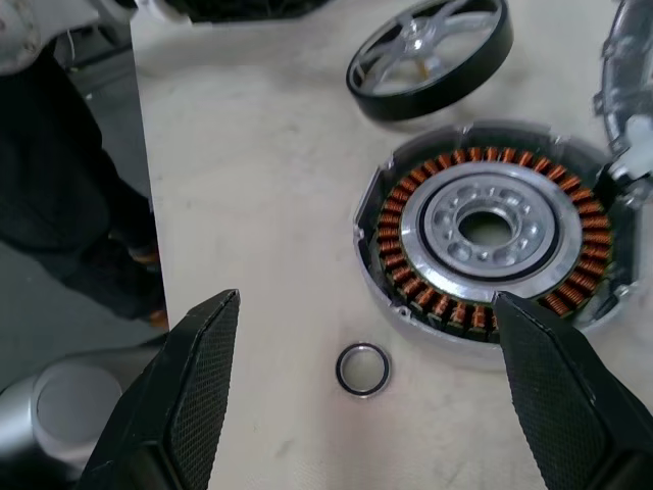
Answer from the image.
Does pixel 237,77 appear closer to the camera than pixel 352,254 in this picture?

No

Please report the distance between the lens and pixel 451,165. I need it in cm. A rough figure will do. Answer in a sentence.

It's 16 cm away.

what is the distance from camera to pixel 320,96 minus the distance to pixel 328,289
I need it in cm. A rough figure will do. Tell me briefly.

by 7 cm

